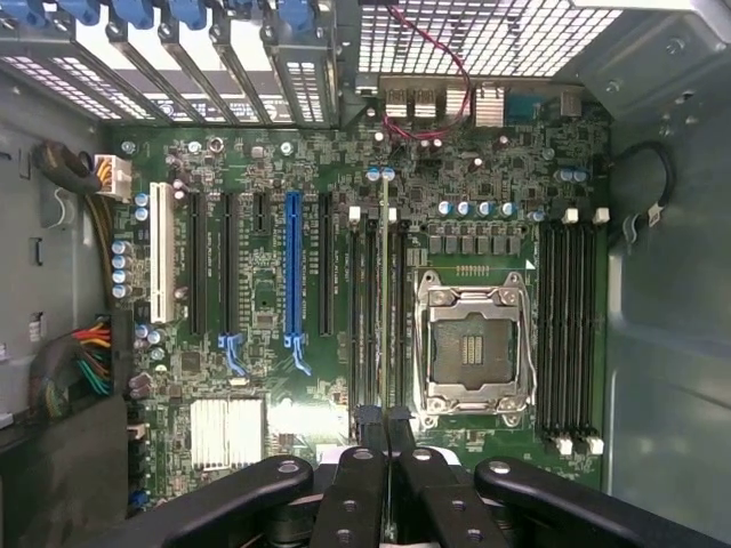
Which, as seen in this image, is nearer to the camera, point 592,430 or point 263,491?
point 263,491

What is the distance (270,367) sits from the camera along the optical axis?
29.5 cm

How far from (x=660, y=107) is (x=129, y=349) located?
0.331 m

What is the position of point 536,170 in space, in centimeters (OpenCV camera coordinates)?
(11.4, -7.2, 29.8)

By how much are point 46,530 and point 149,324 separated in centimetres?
12.2

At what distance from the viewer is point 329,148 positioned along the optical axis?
0.292 m

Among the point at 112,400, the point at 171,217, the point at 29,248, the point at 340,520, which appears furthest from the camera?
the point at 171,217

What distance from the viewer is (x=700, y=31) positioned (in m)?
0.168

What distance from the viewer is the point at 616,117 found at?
249 mm

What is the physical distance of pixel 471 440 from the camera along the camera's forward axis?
30.1 centimetres

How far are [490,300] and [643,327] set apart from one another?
0.302 ft

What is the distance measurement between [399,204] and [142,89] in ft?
0.525

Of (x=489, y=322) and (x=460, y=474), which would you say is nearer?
(x=460, y=474)

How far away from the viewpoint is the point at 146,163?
0.945 feet

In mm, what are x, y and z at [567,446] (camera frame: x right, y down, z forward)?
(129, 107, 285)

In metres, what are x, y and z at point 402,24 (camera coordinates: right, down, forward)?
(0.016, -0.110, 0.193)

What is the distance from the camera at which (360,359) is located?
0.969 ft

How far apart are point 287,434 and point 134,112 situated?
221mm

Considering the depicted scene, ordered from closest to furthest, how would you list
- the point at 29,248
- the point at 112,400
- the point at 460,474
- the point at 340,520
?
1. the point at 340,520
2. the point at 460,474
3. the point at 29,248
4. the point at 112,400

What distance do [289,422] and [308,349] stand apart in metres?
0.050

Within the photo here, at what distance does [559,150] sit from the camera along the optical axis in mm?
299

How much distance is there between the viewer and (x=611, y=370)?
29.9 cm

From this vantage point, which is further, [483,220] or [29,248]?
[483,220]
